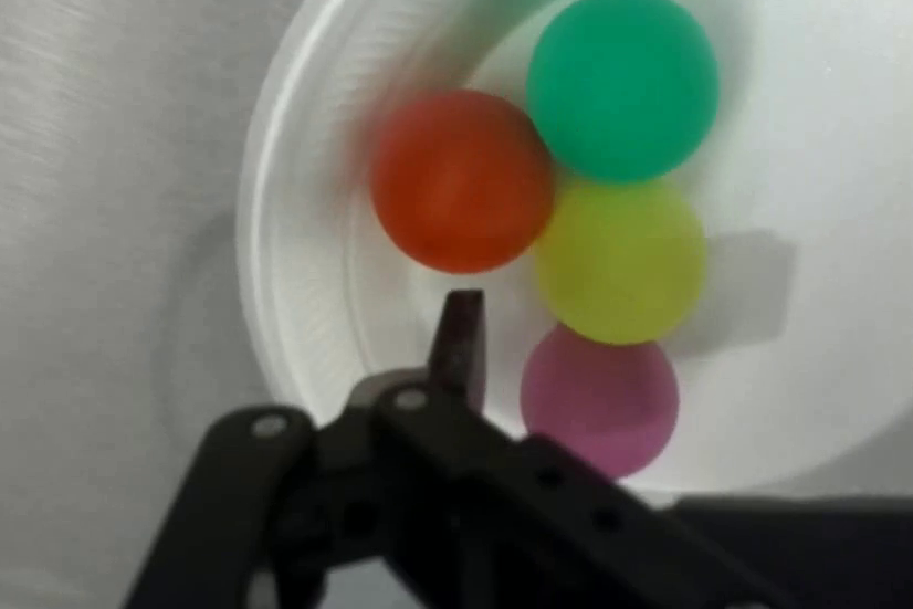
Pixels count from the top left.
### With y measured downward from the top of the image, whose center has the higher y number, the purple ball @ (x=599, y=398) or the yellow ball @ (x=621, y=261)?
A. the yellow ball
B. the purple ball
B.

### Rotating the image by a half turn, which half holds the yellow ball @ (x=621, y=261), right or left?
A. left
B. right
A.

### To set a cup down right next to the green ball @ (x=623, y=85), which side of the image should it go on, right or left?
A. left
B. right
B.

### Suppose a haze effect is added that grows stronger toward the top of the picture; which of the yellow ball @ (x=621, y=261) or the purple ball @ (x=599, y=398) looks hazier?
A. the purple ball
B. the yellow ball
B.

